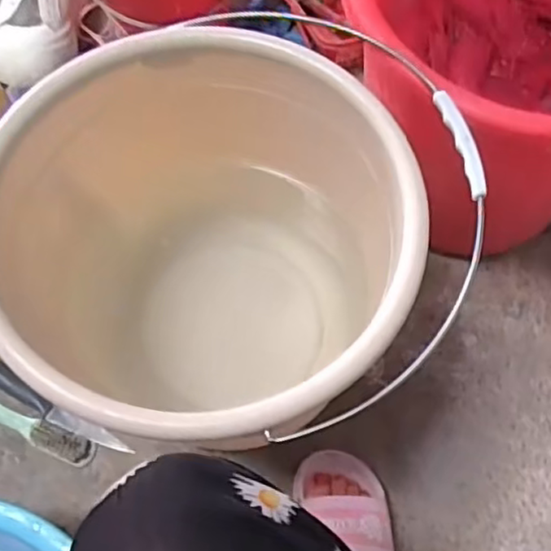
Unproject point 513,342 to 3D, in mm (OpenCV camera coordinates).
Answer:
(283, 79, 748)

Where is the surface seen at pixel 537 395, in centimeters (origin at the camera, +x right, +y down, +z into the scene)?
(30.4, 13.9, 71.8)

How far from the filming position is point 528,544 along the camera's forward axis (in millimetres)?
646

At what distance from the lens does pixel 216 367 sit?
71.8 cm

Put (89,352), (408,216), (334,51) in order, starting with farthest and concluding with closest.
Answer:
(334,51), (89,352), (408,216)

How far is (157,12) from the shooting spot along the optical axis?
2.724 ft

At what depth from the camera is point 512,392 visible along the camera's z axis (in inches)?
28.34

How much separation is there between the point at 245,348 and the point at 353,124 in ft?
0.940

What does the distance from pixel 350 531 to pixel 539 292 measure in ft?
1.249

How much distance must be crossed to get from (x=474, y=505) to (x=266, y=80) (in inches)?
18.64

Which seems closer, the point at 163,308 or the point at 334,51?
the point at 163,308

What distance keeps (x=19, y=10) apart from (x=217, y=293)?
43.1 cm

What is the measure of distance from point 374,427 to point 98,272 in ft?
1.085

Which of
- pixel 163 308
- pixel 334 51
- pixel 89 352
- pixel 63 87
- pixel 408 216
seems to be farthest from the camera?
pixel 334 51

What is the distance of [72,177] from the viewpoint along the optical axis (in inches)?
24.11

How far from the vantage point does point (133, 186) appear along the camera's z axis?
688 millimetres

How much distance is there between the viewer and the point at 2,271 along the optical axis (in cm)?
53.7

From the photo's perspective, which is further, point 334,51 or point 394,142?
point 334,51

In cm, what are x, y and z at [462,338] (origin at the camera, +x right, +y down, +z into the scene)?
(22.1, 7.4, 74.7)

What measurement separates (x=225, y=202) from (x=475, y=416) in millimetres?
384

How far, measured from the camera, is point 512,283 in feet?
2.562

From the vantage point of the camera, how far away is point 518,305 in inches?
30.24

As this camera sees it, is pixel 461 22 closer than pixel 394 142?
No
